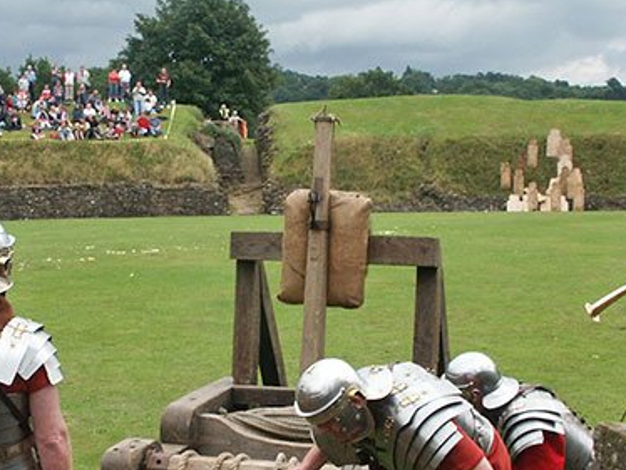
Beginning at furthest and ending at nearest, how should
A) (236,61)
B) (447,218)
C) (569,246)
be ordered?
(236,61) → (447,218) → (569,246)

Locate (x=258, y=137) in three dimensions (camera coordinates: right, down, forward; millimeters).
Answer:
(-3103, -5490, 53051)

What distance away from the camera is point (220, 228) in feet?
100

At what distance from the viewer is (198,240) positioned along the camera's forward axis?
1019 inches

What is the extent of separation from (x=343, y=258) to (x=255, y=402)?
136cm

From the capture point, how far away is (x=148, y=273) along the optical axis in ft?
60.6

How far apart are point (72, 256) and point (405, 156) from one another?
3027cm

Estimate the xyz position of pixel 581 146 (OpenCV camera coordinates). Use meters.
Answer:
(13.83, -4.58, 49.83)

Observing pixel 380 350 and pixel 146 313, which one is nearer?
pixel 380 350

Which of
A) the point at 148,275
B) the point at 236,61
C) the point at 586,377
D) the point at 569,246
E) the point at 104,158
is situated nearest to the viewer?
the point at 586,377

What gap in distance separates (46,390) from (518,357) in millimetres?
8102

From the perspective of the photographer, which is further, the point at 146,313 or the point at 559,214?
the point at 559,214

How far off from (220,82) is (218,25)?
474 cm

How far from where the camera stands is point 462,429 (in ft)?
13.9

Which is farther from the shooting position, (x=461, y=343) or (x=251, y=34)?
(x=251, y=34)

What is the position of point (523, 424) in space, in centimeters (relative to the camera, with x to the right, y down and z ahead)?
(105, 95, 481)

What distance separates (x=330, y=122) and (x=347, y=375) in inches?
120

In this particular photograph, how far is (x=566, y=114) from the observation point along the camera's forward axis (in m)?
53.4

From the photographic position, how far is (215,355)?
1110cm

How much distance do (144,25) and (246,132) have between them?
62.5ft

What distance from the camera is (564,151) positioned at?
47.1 meters

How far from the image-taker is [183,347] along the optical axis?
1154 cm

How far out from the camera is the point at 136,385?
956cm
